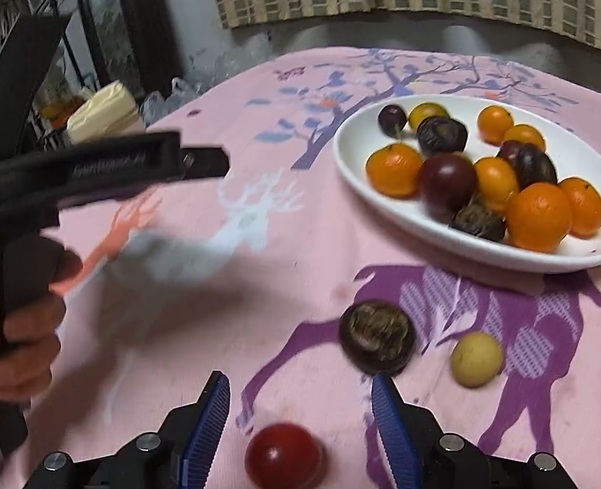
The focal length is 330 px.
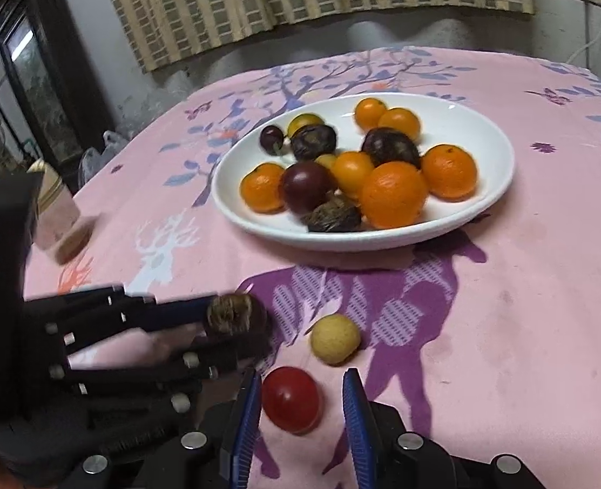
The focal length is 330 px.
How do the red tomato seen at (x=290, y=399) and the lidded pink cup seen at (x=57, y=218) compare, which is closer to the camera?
the red tomato
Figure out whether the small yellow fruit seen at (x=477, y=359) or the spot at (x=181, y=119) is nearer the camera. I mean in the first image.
the small yellow fruit seen at (x=477, y=359)
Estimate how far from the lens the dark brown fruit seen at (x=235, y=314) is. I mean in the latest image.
176mm
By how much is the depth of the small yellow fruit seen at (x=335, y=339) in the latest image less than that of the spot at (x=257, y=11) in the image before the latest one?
837mm
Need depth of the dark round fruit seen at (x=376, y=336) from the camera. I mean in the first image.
143mm
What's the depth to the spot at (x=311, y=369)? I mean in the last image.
167mm
